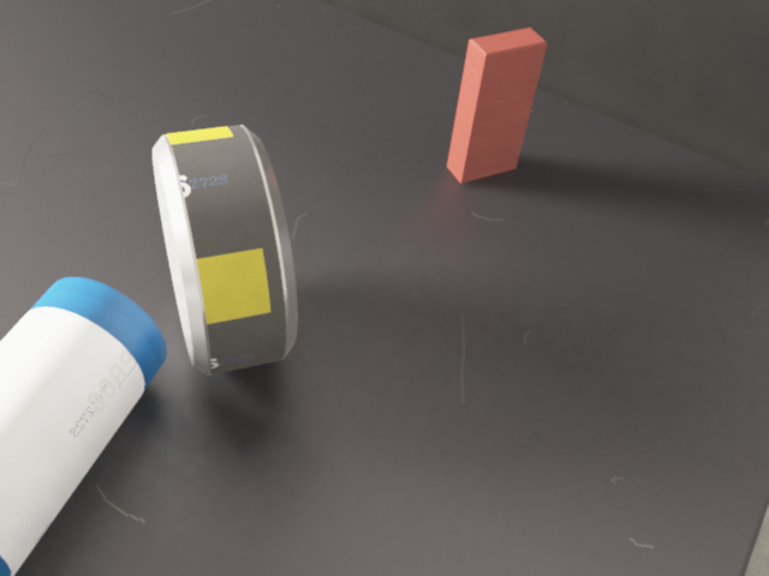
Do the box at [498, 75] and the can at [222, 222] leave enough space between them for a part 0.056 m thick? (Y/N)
Y.
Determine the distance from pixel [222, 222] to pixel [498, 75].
0.161 m.
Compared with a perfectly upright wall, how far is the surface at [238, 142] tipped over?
82 deg.
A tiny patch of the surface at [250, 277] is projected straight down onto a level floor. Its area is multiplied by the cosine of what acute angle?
60 deg.
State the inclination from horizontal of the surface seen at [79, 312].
6 deg.
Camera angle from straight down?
43 deg.
